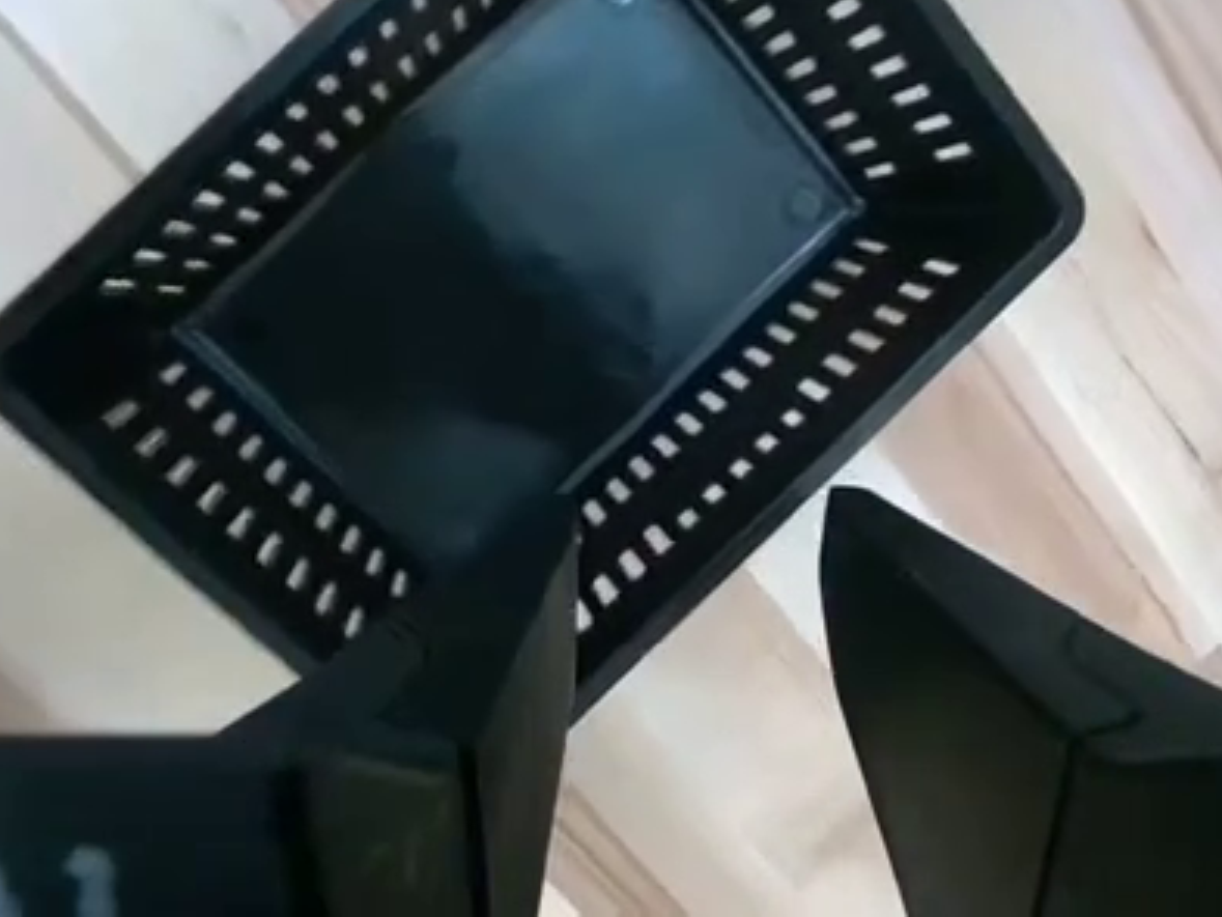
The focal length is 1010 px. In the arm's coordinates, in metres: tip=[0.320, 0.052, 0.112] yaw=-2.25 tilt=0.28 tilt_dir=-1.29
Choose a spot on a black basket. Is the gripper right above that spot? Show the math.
Black basket: at (533, 296)
Spot straight below the gripper: (557, 373)
Offset right in the picture: about -0.005 m
Offset up in the picture: about 0.018 m
Picture right, in the arm's axes = (cos(yaw), sin(yaw)) = (cos(-2.25), sin(-2.25)) = (-0.628, -0.778)
Picture up, in the arm's axes = (-sin(yaw), cos(yaw)) = (0.778, -0.628)
Move = offset right * picture right + offset up * picture up = -0.005 * (-0.628, -0.778) + 0.018 * (0.778, -0.628) = (0.017, -0.007) m
New position = tip + move = (0.320, 0.052) + (0.017, -0.007) = (0.337, 0.045) m
Distance to move = sqrt(0.017^2 + (-0.007)^2) = 0.018 m
Lined up (within 0.02 m)? 0.018 < 0.02, so yes
